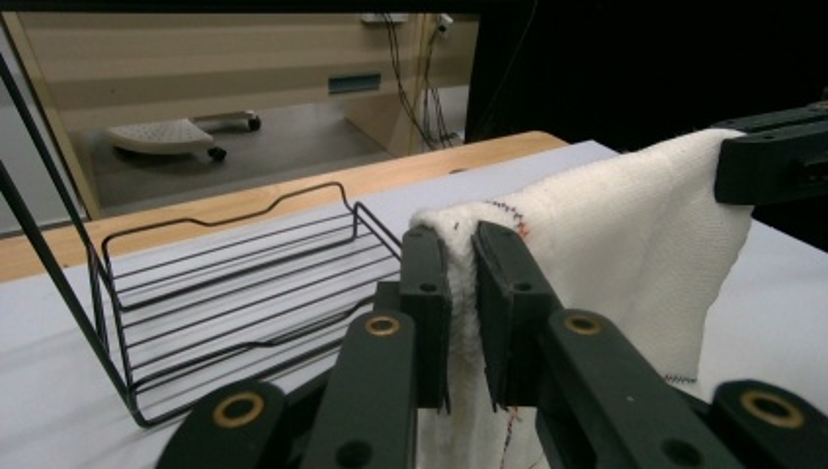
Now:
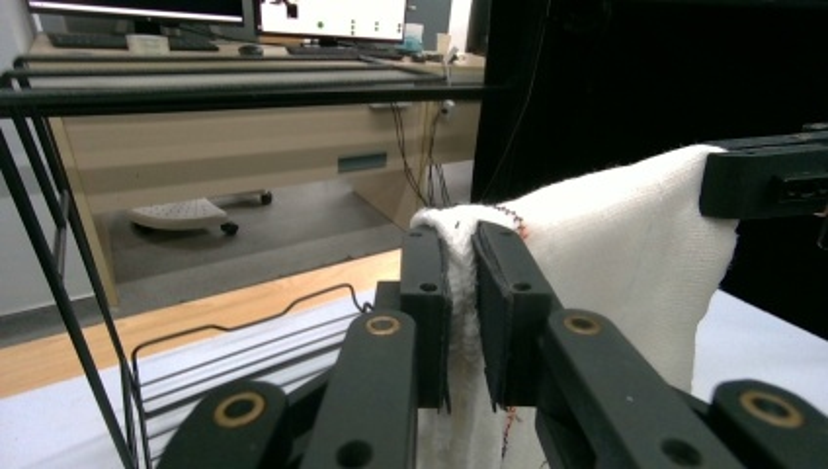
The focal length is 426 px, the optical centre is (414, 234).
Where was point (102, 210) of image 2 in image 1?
[78, 127]
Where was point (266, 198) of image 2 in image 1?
[254, 123]
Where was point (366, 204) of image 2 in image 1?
[358, 131]
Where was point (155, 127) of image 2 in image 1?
[127, 36]
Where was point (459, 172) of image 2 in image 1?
[455, 100]
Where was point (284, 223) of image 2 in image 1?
[273, 150]
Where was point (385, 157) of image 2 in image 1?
[379, 78]
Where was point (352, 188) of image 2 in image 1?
[344, 115]
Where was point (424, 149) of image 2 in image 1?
[420, 71]
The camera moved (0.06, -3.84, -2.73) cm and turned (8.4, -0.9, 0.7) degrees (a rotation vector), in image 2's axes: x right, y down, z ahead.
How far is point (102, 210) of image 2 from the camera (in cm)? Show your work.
In image 1: (78, 127)
Lens distortion: small
Without the rotation = (78, 127) rotated by (-8.4, 0.9, -0.7) degrees = (96, 196)
Parallax in y = 196 - 210 = -14 px
Pixels from centre = 196 - 234 = -38 px
Depth = (focal length * move down - pixels from centre * move ahead) / parallax = (426 * (-3.84) - (-38) * (-2.73)) / (-14) = (-1635.84 - 103.74) / (-14) = -1739.58 / (-14) = 124.3 cm
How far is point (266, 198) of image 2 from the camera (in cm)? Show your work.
In image 1: (254, 123)
Lens distortion: small
Without the rotation = (254, 123) rotated by (-8.4, 0.9, -0.7) degrees = (265, 190)
Parallax in y = 190 - 198 = -8 px, too small to triangulate
Depth ~ 209.2 cm
